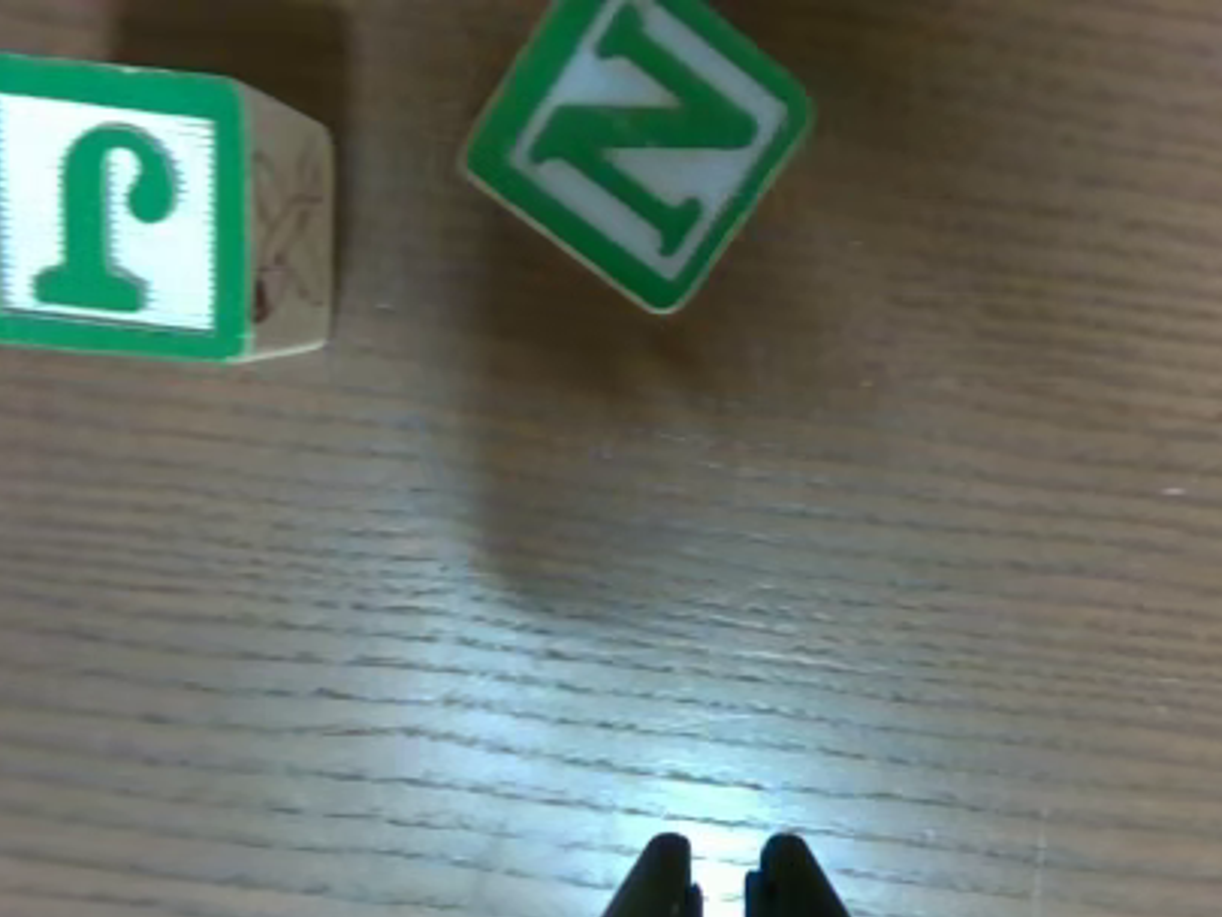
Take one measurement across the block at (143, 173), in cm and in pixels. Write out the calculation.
Real size ≈ 3.0 cm
Opposite edges: (127, 351), (153, 69)
Size in the image = √((153 − 127)² + (351 − 69)²) = 283 px
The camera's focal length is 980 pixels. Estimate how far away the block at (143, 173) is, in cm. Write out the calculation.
Depth = focal length × real size / size in the image = 980 × 3.0 / 283 = 10.4 cm
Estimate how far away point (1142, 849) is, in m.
0.169
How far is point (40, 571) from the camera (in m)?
0.144
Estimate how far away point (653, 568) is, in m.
0.151
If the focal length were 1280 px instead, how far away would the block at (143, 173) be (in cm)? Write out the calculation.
Depth = focal length × real size / size in the image = 1280 × 3.0 / 283 = 13.6 cm
